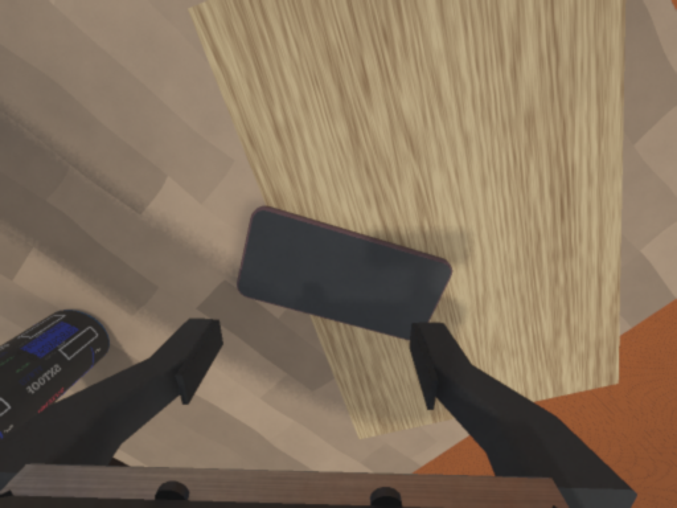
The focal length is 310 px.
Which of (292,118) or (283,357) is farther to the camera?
(283,357)

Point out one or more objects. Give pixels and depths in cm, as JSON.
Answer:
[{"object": "phone", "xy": [339, 273], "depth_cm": 23.3}, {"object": "can", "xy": [46, 364], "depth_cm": 20.9}]

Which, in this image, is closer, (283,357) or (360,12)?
(360,12)

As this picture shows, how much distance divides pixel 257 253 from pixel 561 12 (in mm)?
243

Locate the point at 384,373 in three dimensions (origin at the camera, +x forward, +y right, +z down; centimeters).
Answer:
(27.8, 4.1, 10.8)

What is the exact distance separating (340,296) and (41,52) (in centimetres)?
24.9

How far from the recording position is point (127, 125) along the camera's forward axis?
0.671 feet

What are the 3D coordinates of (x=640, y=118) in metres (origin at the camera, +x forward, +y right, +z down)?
(0.201, 0.199, -0.089)

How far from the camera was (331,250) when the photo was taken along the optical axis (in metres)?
0.23

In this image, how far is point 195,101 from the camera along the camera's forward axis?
0.20m

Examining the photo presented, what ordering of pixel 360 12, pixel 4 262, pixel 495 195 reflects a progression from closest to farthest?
pixel 360 12
pixel 495 195
pixel 4 262

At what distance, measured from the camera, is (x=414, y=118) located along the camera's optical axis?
0.663 ft

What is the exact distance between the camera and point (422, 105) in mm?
199

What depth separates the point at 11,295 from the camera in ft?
0.82

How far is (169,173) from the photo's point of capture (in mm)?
216

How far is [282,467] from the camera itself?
0.32 meters

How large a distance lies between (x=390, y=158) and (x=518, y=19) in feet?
0.35

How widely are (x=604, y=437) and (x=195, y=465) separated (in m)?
1.57
